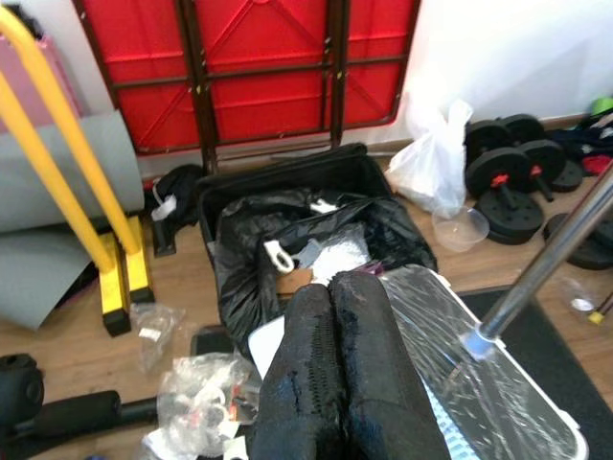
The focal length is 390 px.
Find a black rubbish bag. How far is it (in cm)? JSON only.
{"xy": [282, 216], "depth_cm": 98.7}
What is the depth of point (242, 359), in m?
0.91
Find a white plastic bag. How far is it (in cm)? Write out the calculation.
Position in the image: (424, 172)
Opposite edges: (423, 208), (432, 105)
Apparent size = sqrt((432 - 423)^2 + (208 - 105)^2) = 103 px
True size: about 32.4 cm
Depth = focal length * true size / apparent size = 390 * 32.4 / 103 = 122.7 cm
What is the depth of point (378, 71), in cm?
115.3
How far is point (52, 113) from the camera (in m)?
0.76
